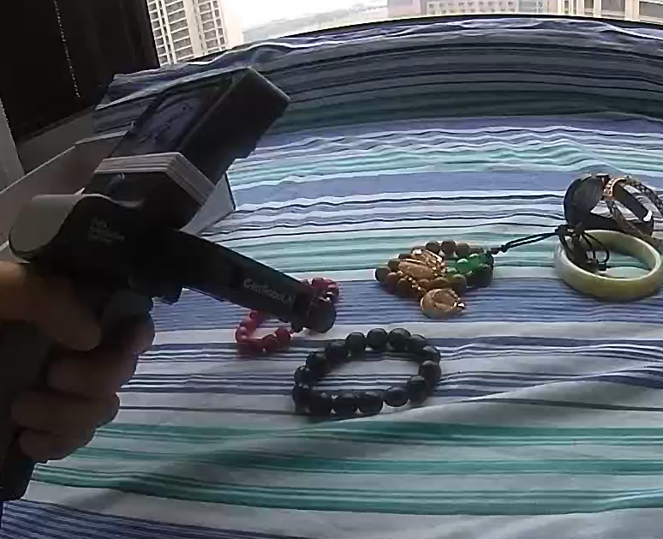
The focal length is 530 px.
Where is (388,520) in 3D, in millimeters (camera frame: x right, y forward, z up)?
(22, 202, -105)

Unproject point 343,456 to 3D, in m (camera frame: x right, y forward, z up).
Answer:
(0.004, 0.238, -0.088)

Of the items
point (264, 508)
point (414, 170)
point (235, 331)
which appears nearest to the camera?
point (264, 508)

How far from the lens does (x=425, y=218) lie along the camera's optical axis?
0.438 m

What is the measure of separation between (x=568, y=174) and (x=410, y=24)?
43.2cm

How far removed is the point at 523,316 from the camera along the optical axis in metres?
0.298

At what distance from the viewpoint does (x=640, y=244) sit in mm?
331

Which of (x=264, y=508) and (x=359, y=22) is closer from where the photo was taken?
(x=264, y=508)

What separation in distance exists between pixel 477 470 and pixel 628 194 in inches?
10.58

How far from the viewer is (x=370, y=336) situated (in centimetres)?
30.0

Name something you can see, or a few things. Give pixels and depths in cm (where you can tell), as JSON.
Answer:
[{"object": "striped cloth", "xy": [547, 467], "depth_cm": 20.5}, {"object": "red bracelet", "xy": [265, 339]}]

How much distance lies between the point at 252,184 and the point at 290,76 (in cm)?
25.1

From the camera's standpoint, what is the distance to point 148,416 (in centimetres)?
29.9

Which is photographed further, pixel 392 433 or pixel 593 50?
pixel 593 50

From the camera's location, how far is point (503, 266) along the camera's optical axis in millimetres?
351

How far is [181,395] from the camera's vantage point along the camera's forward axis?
0.307 meters

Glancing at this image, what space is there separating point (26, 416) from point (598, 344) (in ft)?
0.945

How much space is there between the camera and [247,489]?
0.769 feet
